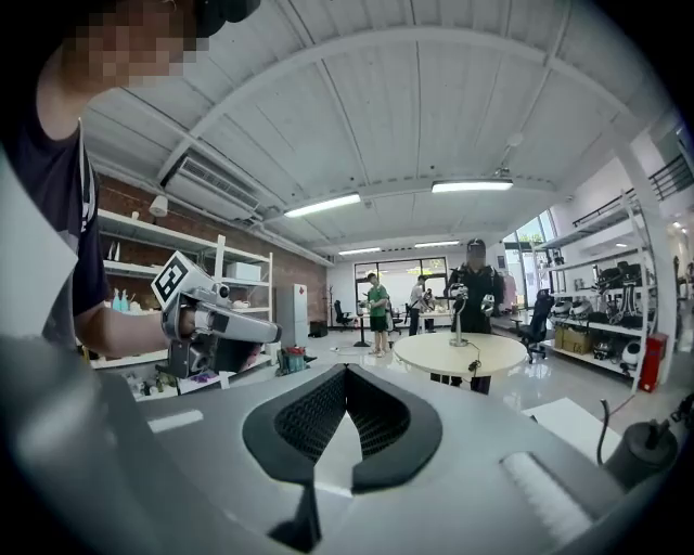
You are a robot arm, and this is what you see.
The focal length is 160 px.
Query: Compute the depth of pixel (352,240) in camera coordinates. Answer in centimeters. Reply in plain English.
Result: Along the camera's viewing axis, pixel (352,240) is 425.1 cm out.
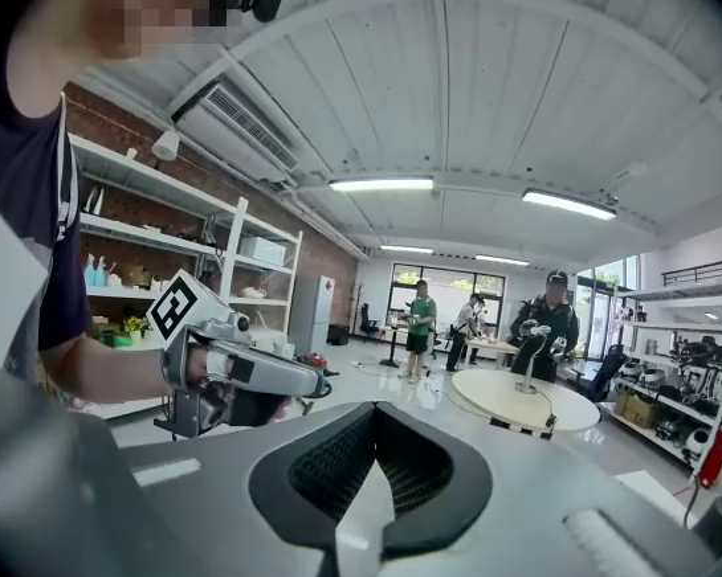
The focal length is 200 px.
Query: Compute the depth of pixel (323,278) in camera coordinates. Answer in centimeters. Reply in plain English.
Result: Along the camera's viewing axis, pixel (323,278) is 350.5 cm out.
